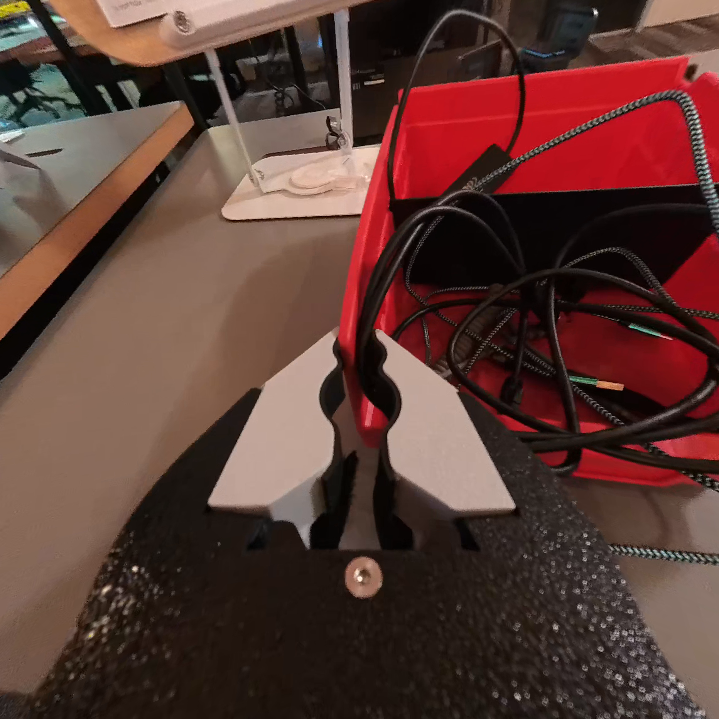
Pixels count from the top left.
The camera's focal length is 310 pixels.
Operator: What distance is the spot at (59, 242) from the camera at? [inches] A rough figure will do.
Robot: 13 in
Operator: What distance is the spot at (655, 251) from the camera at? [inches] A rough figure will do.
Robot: 8 in
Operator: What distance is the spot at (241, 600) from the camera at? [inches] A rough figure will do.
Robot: 2 in
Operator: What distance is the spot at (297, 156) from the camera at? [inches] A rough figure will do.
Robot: 18 in
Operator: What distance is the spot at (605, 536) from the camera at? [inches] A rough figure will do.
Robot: 6 in
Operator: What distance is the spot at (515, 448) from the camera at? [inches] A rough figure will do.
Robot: 3 in
